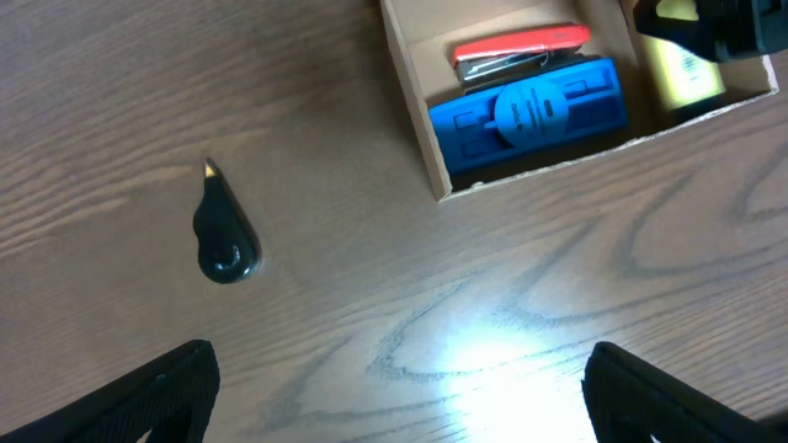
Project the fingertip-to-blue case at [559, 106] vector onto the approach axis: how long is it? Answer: 227 mm
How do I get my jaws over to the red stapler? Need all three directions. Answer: 76 mm right, then 53 mm up, then 256 mm forward
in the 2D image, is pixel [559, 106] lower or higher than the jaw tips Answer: higher
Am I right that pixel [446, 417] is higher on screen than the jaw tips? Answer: no
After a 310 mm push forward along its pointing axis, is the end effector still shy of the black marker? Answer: no
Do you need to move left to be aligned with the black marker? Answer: yes
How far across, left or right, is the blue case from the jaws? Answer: 119 mm right
